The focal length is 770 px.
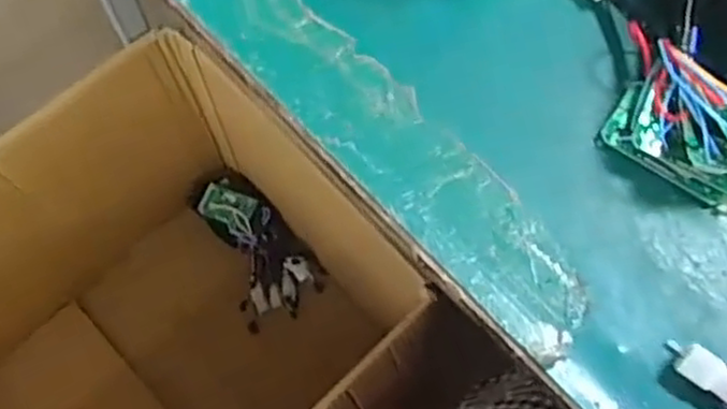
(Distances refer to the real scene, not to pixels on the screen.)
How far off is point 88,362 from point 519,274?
906 millimetres

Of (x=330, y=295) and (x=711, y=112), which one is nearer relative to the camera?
(x=711, y=112)

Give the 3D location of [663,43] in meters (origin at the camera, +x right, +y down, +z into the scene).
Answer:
(0.172, -0.093, 0.442)

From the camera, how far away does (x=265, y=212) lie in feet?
3.723

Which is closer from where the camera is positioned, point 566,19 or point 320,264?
point 566,19

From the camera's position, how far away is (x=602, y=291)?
429 mm

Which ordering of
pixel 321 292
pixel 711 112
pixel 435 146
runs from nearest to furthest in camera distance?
1. pixel 711 112
2. pixel 435 146
3. pixel 321 292

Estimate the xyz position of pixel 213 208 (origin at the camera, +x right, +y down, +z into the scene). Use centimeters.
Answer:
(-21.9, 0.6, 112.3)

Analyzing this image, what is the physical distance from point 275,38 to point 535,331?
0.773 ft

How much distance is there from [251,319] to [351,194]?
28.19 inches

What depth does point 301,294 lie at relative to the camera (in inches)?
46.34

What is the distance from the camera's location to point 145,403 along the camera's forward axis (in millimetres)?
1145

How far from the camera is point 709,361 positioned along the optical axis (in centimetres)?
40.3

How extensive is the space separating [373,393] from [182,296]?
22.41 inches

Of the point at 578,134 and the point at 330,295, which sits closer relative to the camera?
the point at 578,134

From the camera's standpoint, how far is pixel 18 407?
1.140 m

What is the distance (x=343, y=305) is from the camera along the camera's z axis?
119.7 cm

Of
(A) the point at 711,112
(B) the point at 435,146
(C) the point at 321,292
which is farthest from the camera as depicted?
(C) the point at 321,292

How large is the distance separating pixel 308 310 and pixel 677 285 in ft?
2.644

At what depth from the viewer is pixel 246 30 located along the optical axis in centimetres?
48.6

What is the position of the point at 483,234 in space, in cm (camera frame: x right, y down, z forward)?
(6.8, 1.7, 44.0)

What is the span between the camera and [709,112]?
1.361 ft

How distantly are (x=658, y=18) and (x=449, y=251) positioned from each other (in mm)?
191
